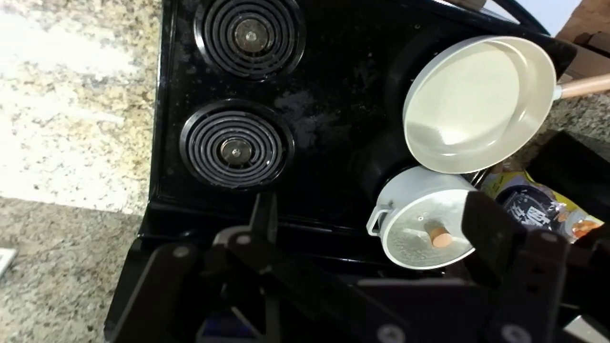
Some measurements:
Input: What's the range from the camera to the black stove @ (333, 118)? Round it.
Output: The distance from the camera to the black stove @ (333, 118) is 0.72 meters.
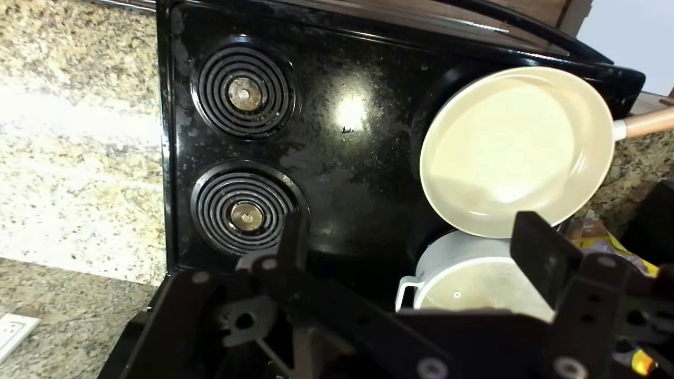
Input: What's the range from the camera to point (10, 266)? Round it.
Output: The distance from the camera to point (10, 266) is 0.89 meters.
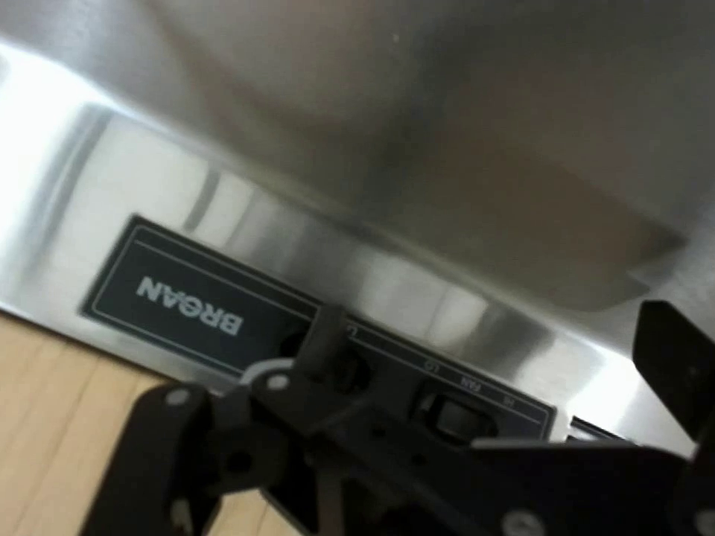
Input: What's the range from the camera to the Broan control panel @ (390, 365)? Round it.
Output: The distance from the camera to the Broan control panel @ (390, 365) is 0.17 meters.
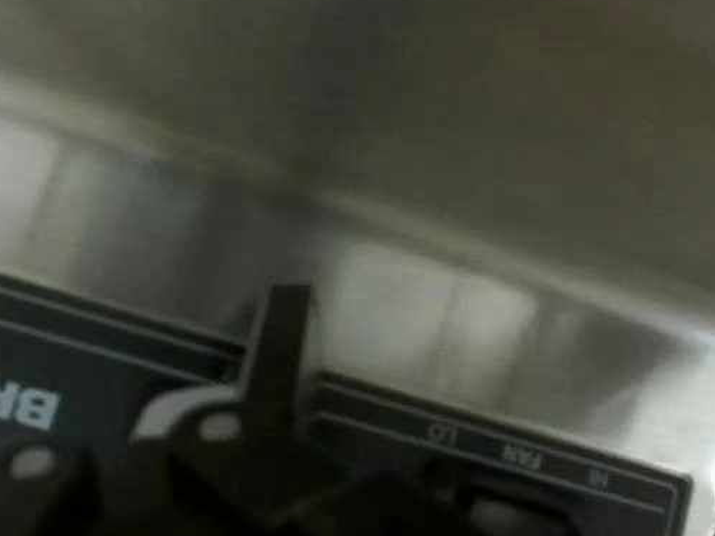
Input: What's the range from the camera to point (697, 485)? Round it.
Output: The distance from the camera to point (697, 485) is 0.18 meters.
